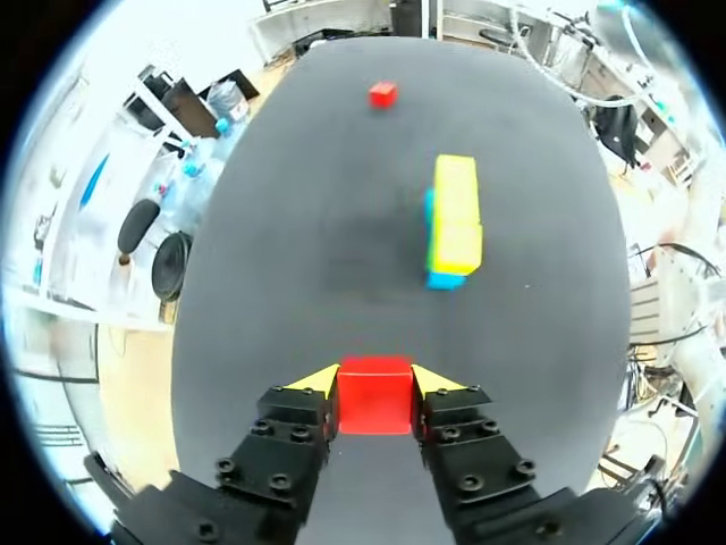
Is the spot at (465, 304) nearer the camera than the spot at (225, 157), or is it the reverse?
the spot at (465, 304)

Estimate the distance between the camera and the spot at (396, 435).
213 millimetres

i need the depth for the spot at (467, 361)
220 millimetres

